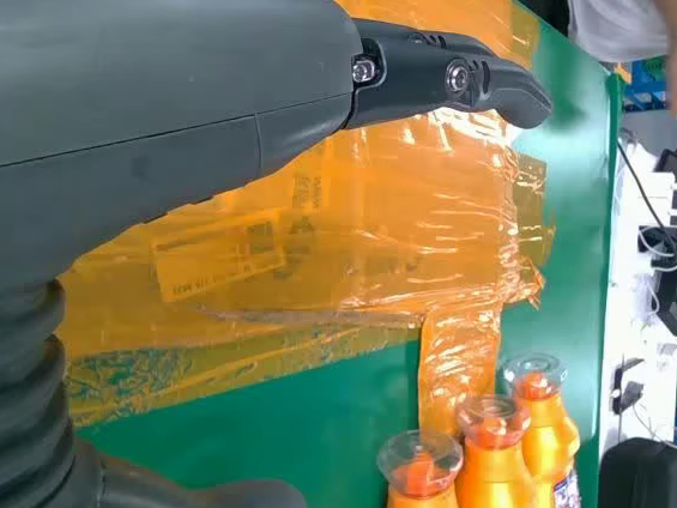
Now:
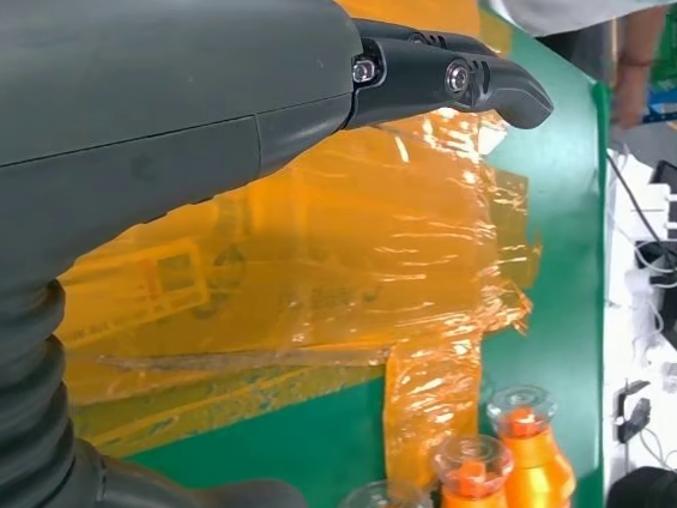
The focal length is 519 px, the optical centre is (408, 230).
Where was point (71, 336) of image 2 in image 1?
[180, 288]
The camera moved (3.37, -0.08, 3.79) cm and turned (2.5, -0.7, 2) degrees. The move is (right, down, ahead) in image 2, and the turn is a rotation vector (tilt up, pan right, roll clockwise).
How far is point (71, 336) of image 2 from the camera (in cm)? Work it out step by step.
Same point in image 1: (180, 288)
Lens distortion: small
With the camera's turn undone = (180, 288) rotated by (-2.5, 0.7, -2) degrees = (189, 319)
Shift in x = 189 - 71 = 118 px
Pixels from centre = 189 - 408 = -219 px
Depth = (focal length × move right - pixels from centre × move ahead) / shift = (519 × 3.37 - (-219) × 3.79) / 118 = (1749.03 - (-830.01)) / 118 = 2579.04 / 118 = 21.9 cm
